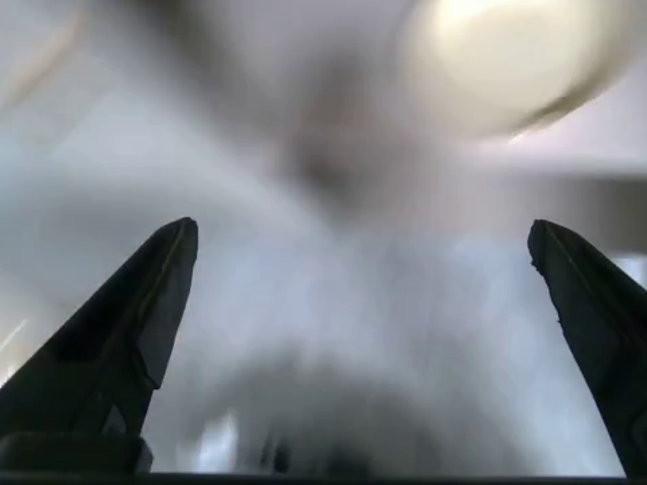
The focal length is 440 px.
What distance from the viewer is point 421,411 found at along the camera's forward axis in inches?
26.51

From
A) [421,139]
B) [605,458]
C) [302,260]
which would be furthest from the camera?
[302,260]

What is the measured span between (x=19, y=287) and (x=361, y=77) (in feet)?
1.832

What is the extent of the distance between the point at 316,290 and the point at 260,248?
13.5 cm

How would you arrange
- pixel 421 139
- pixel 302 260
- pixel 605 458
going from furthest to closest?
pixel 302 260, pixel 605 458, pixel 421 139

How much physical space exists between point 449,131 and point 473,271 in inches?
15.42

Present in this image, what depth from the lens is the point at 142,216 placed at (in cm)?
72.3

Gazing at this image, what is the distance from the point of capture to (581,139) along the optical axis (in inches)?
12.08

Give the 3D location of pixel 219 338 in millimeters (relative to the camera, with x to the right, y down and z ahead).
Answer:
(-191, 177, 813)

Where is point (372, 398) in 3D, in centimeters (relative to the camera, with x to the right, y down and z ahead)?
(7.9, 24.9, 70.2)

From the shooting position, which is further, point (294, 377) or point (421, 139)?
point (294, 377)

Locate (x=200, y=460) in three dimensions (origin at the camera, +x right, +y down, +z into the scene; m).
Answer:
(-0.220, 0.389, 0.789)

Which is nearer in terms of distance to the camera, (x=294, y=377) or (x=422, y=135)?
(x=422, y=135)

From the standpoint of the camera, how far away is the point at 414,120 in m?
0.354

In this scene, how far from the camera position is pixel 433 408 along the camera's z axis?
668mm

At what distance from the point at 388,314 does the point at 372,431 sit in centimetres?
18.5

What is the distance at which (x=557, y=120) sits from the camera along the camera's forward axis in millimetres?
316

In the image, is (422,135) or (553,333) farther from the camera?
(553,333)

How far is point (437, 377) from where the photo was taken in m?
0.676

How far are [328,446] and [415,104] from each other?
1.879 ft

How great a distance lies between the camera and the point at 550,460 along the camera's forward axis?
1.983ft

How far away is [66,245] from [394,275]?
0.513 m

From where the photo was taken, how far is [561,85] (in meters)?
0.319
